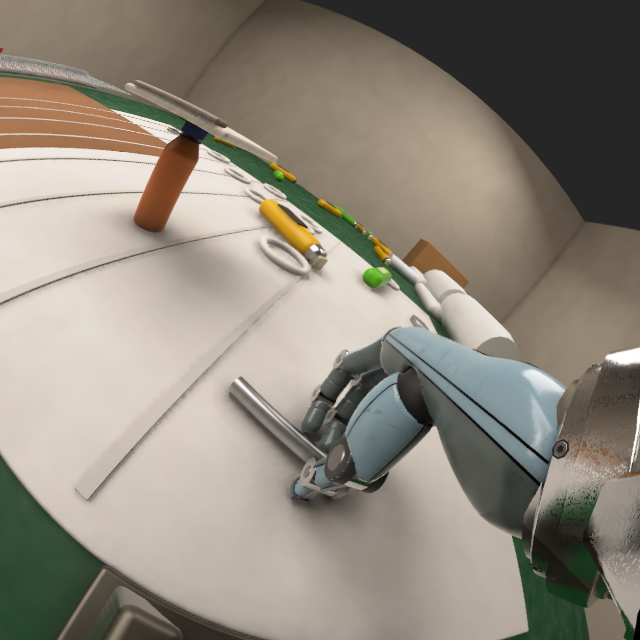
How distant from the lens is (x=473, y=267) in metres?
2.391

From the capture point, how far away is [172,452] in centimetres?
12.4

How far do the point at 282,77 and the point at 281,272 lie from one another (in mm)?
2872

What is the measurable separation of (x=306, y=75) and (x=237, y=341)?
9.795ft

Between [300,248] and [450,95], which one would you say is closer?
[300,248]

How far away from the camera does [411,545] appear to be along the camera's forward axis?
0.529 feet

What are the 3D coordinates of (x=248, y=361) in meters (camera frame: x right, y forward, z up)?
(-0.059, 0.222, -0.034)

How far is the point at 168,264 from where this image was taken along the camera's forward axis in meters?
0.243

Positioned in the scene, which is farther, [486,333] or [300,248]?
[486,333]

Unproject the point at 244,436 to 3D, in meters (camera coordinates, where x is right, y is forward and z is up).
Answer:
(-0.049, 0.164, -0.076)

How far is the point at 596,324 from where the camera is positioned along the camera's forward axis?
1.332 metres

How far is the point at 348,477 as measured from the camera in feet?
0.346

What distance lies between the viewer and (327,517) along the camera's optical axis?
0.149m

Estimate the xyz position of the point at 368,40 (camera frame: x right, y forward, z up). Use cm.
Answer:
(48.2, 169.5, 277.6)

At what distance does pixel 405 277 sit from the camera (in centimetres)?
149.4

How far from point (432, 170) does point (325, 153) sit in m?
1.011

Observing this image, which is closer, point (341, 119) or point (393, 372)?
point (393, 372)

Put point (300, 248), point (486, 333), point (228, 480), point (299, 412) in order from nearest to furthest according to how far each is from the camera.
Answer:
point (228, 480), point (299, 412), point (300, 248), point (486, 333)

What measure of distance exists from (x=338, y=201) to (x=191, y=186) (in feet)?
7.169

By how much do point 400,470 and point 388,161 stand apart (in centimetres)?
259.1

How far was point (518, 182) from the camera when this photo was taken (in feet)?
6.468

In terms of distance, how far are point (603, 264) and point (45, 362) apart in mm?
3012

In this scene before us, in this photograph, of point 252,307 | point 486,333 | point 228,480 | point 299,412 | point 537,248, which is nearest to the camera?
point 228,480
